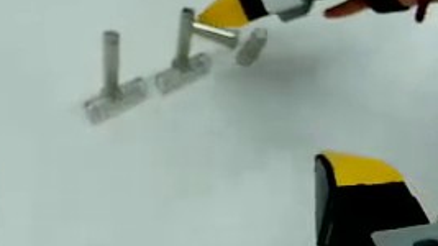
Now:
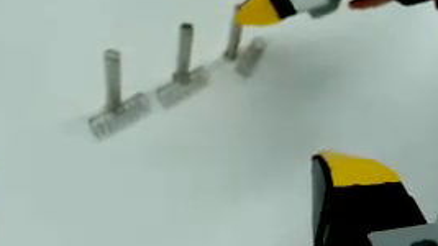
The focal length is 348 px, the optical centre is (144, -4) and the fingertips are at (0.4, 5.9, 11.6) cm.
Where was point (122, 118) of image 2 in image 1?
[119, 103]
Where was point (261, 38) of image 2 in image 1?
[262, 28]
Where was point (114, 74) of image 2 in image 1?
[112, 57]
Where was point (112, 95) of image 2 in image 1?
[109, 79]
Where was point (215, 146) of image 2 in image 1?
[214, 135]
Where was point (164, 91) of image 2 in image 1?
[163, 77]
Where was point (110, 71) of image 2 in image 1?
[109, 53]
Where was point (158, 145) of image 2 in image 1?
[156, 132]
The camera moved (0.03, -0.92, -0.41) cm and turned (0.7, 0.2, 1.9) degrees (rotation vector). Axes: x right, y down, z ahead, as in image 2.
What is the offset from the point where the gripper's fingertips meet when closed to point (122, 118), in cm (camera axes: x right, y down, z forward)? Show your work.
Match in image 1: (119, 103)
Lens distortion: small
Without the rotation = (119, 103) rotated by (-0.7, -0.2, -1.9) degrees = (121, 108)
Parallax in y = 108 - 118 = -10 px
Pixels from centre = 108 - (-4) = 112 px
Depth = (focal length · move down - pixels from centre · move ahead) / parallax = (348 · (-0.92) - 112 · (-0.41)) / (-10) = (-320.16 - (-45.92)) / (-10) = -274.24 / (-10) = 27.4 cm
Right of the camera ≈ -1.8 cm
Down from the camera ≈ 10.0 cm
Offset = (right, down, depth) - fingertips = (-1.8, 10.0, 27.4) - (0.4, 5.9, 11.6) = (-2.2, 4.1, 15.8) cm
Between the fingers? no
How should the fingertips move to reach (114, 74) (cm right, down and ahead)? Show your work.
Match in image 1: (112, 57)
Lens distortion: small
Without the rotation = (112, 57) rotated by (-0.7, -0.2, -1.9) degrees = (113, 62)
Parallax in y = 62 - 74 = -12 px
Pixels from centre = 62 - (-4) = 66 px
Depth = (focal length · move down - pixels from centre · move ahead) / parallax = (348 · (-0.92) - 66 · (-0.41)) / (-12) = (-320.16 - (-27.06)) / (-12) = -293.1 / (-12) = 24.4 cm
Right of the camera ≈ -2.2 cm
Down from the camera ≈ 5.6 cm
Offset = (right, down, depth) - fingertips = (-2.2, 5.6, 24.4) - (0.4, 5.9, 11.6) = (-2.6, -0.3, 12.8) cm
Between the fingers? no
